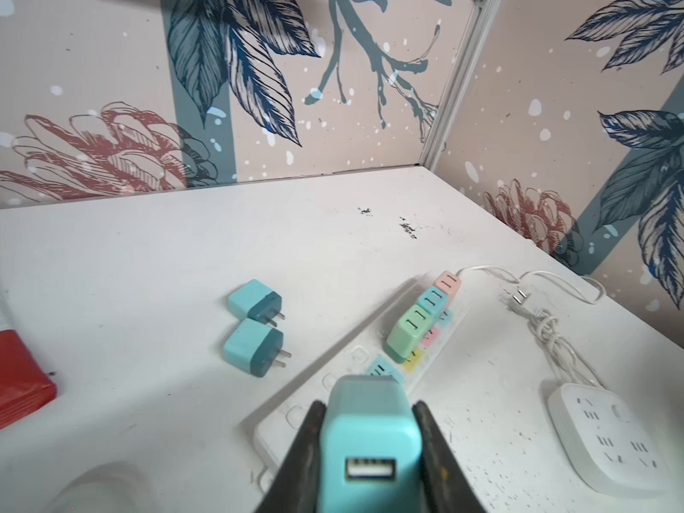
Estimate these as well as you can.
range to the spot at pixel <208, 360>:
0.304 metres
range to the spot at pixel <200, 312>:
0.343 metres
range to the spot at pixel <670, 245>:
0.479 metres
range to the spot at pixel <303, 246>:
0.461 metres
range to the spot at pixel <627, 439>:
0.286 metres
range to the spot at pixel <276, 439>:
0.236 metres
